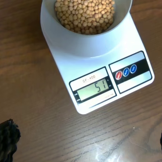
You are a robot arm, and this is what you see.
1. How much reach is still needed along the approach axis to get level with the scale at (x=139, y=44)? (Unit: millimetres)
195 millimetres
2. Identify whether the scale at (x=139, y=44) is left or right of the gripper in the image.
right
